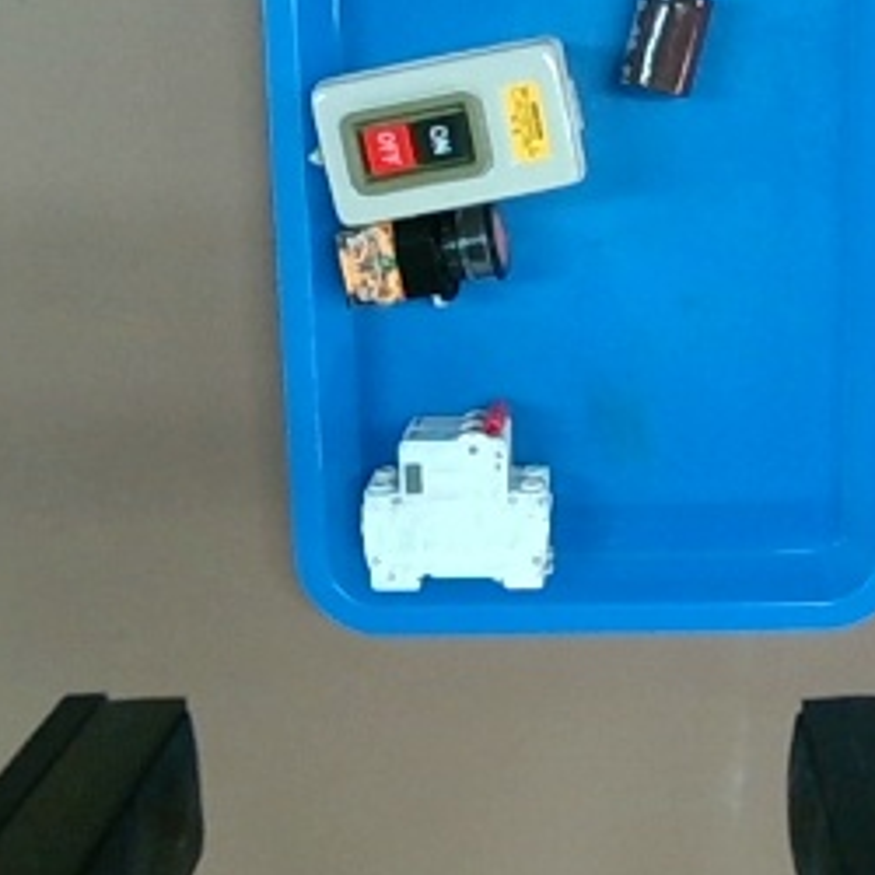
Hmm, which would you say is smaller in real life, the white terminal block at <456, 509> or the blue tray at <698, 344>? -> white terminal block
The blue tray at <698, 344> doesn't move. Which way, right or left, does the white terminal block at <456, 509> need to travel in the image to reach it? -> right
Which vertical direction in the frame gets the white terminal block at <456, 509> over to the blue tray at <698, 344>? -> up
